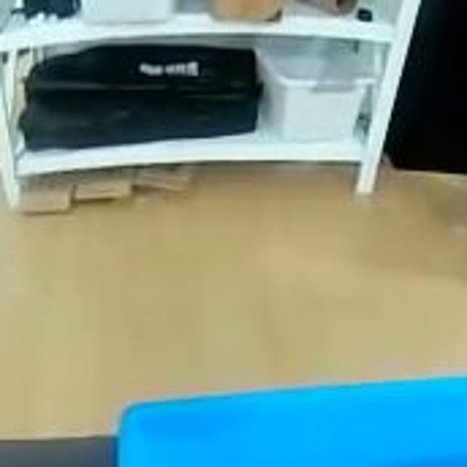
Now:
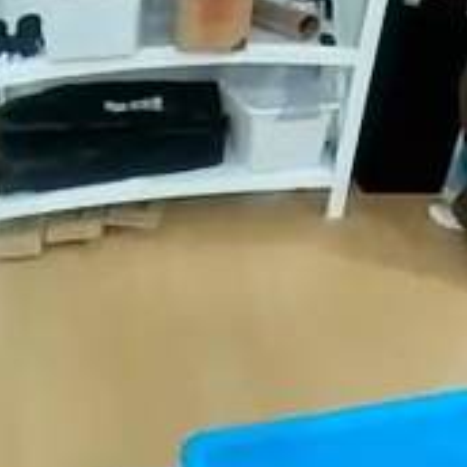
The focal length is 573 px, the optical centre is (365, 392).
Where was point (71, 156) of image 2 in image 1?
[104, 116]
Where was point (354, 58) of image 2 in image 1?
[391, 35]
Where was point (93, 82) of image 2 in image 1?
[129, 45]
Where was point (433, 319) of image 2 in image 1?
[452, 300]
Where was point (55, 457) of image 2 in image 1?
[66, 410]
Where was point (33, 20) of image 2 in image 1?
out of view
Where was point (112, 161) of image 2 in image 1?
[144, 123]
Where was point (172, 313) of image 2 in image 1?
[193, 277]
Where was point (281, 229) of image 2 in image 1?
[309, 199]
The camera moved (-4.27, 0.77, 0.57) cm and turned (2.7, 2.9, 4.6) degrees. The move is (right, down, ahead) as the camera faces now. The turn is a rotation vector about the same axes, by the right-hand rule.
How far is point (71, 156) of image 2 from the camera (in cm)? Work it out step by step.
Match in image 1: (104, 116)
Lens distortion: too large to triangulate
Depth by eye ≈ 130.9 cm
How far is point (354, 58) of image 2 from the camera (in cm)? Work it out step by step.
Match in image 1: (391, 35)
Lens distortion: too large to triangulate
Depth by eye ≈ 133.6 cm
